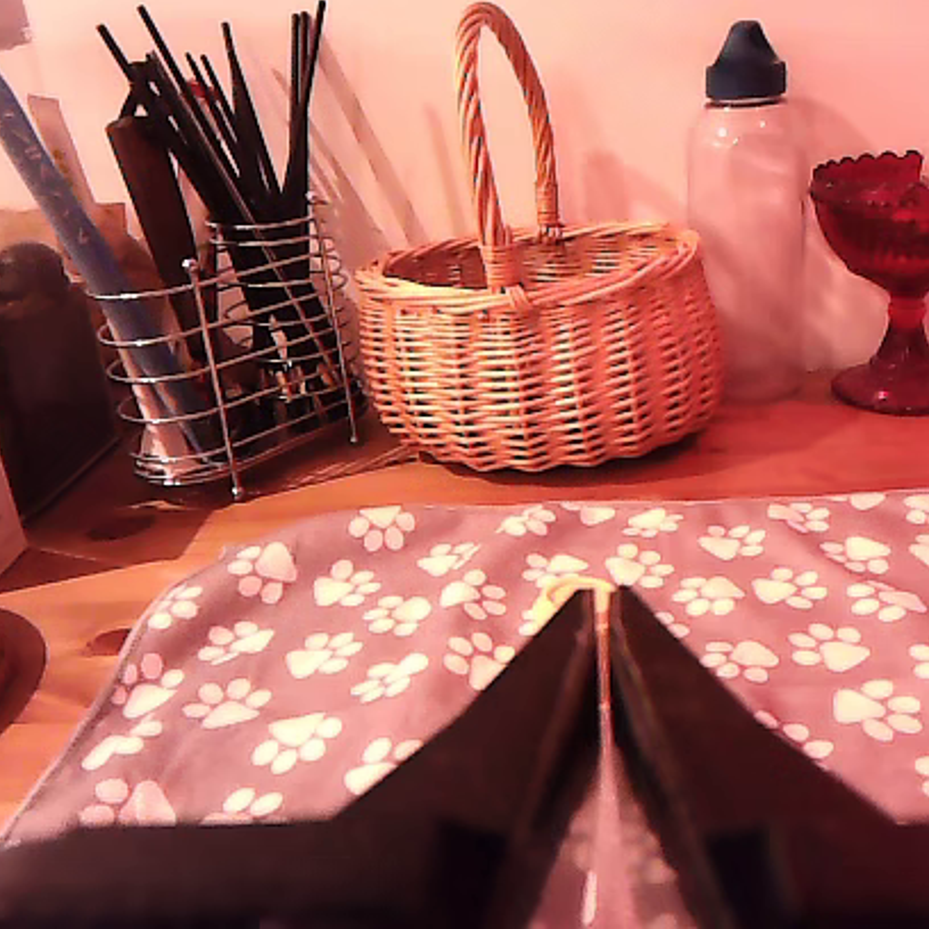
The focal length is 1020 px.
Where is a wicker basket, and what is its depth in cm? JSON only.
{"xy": [554, 347], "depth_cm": 55.5}
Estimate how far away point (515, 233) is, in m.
0.688
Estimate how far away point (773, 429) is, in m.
0.653
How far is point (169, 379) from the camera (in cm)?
57.9
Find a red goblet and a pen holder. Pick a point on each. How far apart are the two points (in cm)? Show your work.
Red goblet: at (902, 233), depth ≈ 61.1 cm
Pen holder: at (256, 319), depth ≈ 62.6 cm
Difference in the image plane ≈ 39.2 cm
Depth difference = 62.6 - 61.1 = 1.5 cm
Total distance = sqrt(difference in the image plane^2 + depth difference^2) = sqrt(39.2^2 + 1.5^2) = 39.2 cm
